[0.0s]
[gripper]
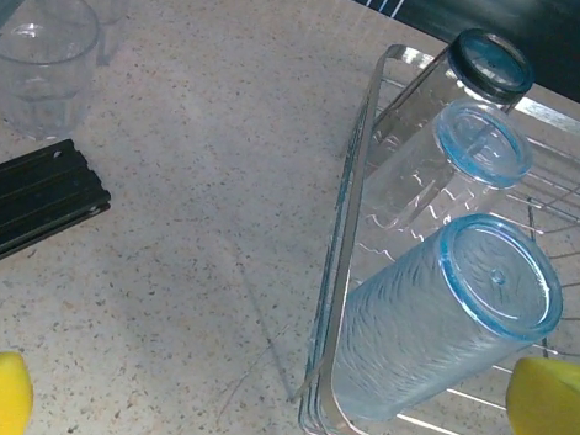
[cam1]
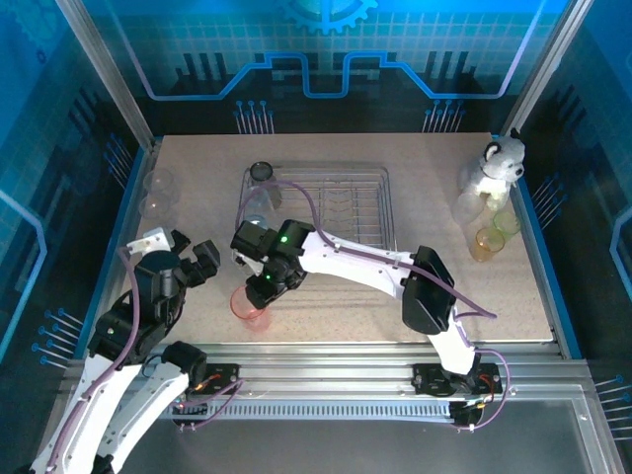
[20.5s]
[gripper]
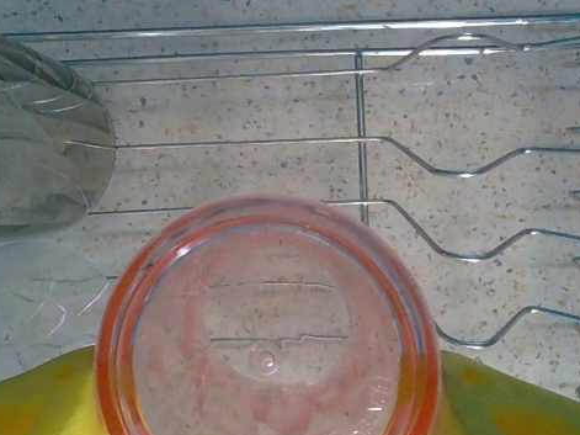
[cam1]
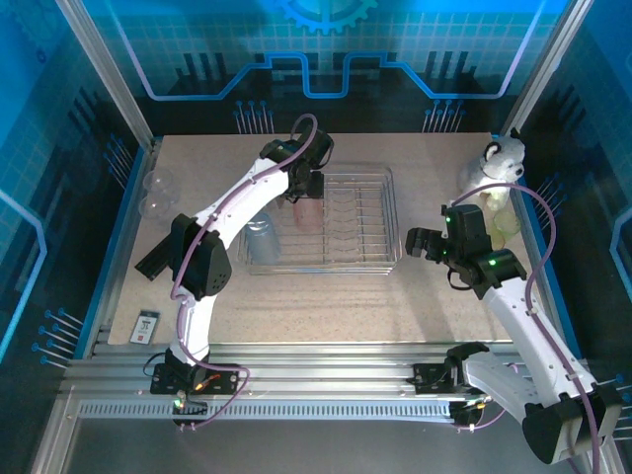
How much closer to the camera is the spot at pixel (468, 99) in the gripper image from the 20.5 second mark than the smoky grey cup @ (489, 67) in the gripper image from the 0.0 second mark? 0.070 m
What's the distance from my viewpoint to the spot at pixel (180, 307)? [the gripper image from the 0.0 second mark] 0.338 m
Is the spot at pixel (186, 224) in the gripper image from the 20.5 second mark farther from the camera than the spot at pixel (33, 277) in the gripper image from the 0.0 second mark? no
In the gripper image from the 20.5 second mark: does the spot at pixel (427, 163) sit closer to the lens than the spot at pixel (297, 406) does no
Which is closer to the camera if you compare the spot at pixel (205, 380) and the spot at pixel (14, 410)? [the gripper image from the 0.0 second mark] the spot at pixel (14, 410)
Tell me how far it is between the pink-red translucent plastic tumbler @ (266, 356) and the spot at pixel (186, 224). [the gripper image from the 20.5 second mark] 0.030 m
